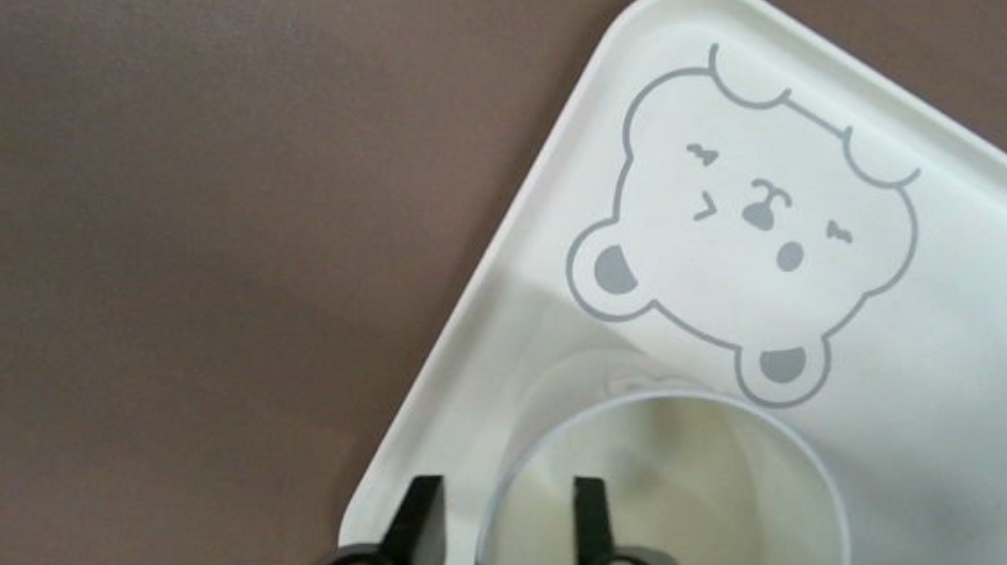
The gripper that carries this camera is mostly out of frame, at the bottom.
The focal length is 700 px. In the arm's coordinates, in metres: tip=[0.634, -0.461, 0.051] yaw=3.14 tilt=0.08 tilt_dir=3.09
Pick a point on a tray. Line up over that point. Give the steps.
Tray: pixel (741, 208)
Where the gripper would land: (505, 541)
Gap right in the image: about 0.077 m
Gap up in the image: about 0.078 m
Image right, in the arm's axes = (cos(yaw), sin(yaw)) = (cos(3.14), sin(3.14)) = (-1.000, 0.002)
Image up, in the arm's axes = (-sin(yaw), cos(yaw)) = (-0.002, -1.000)
Move = gap right * image right + gap up * image up = 0.077 * (-1.000, 0.002) + 0.078 * (-0.002, -1.000) = (-0.077, -0.078) m
Target = tip + move = (0.634, -0.461) + (-0.077, -0.078) = (0.557, -0.539) m
Distance to move = sqrt((-0.077)^2 + (-0.078)^2) = 0.110 m
Lined up before the move (within 0.02 m)? 0.110 >= 0.02, so no
